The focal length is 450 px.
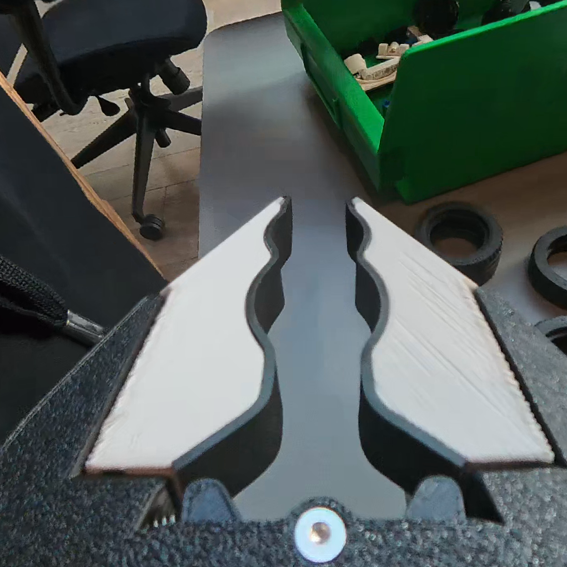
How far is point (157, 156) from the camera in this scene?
1531 mm

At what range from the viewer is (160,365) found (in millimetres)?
82

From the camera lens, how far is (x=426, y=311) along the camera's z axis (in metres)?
0.089

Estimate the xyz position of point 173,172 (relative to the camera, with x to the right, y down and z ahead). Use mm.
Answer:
(-348, -365, 1460)

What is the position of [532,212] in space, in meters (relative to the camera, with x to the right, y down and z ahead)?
(0.139, -0.039, 0.234)

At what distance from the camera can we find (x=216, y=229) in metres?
0.283

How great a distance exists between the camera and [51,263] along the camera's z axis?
0.224 metres

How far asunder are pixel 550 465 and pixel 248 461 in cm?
4.5

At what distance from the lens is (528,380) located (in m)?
0.074

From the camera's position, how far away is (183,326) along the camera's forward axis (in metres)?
0.089

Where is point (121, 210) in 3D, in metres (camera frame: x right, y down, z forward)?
(-0.488, -0.232, 1.414)

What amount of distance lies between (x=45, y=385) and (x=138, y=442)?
0.498 feet

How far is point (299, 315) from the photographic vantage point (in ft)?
0.766

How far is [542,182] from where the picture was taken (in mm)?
243
